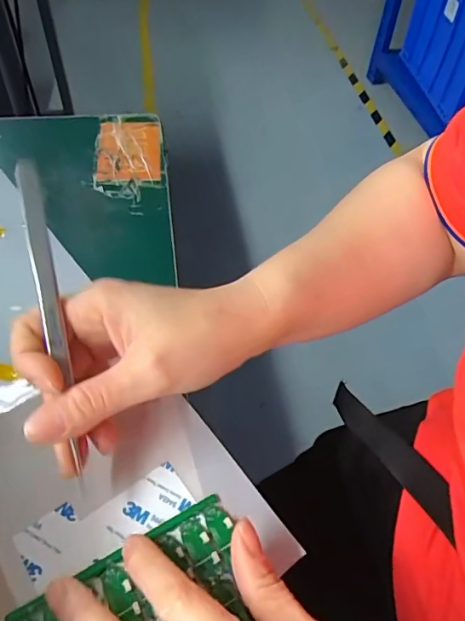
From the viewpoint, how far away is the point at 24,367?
203 mm

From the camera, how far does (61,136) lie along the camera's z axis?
0.428 m

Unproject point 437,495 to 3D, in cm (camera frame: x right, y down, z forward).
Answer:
(13.7, 12.3, 32.0)

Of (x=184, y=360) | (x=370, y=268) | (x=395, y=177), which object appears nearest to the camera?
(x=184, y=360)

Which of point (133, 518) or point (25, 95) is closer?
point (133, 518)

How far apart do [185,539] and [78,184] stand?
28.6 cm

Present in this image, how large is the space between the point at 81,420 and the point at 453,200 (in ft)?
0.801

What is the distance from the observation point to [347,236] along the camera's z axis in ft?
0.959

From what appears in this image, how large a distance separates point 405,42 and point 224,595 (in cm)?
224.9

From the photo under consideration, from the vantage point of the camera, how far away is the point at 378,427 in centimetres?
39.8

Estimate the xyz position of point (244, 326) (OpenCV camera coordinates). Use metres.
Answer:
(0.006, 0.008, 0.233)

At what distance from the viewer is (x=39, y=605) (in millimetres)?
205

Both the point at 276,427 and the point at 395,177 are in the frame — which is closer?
the point at 395,177

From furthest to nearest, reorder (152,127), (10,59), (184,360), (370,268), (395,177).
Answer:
1. (10,59)
2. (152,127)
3. (395,177)
4. (370,268)
5. (184,360)

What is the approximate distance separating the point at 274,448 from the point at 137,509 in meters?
0.256

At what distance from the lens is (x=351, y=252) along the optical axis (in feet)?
0.929

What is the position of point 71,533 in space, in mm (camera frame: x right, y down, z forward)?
(-76, 104, 224)

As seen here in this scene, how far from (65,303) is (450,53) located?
184.0cm

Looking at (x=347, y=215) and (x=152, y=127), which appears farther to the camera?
(x=152, y=127)

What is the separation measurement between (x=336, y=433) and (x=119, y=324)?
30.6 centimetres

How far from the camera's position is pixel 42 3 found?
1385 mm

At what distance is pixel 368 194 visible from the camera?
327mm

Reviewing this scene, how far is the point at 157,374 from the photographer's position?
0.207 metres
